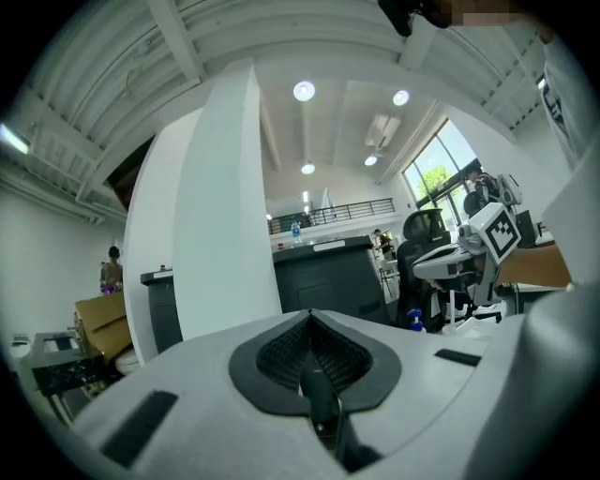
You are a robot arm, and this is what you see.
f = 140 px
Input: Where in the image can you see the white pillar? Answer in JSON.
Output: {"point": [221, 205]}
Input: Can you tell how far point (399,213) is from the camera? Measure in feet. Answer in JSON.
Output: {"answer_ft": 20.5}
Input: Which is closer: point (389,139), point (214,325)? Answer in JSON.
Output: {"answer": "point (214,325)"}
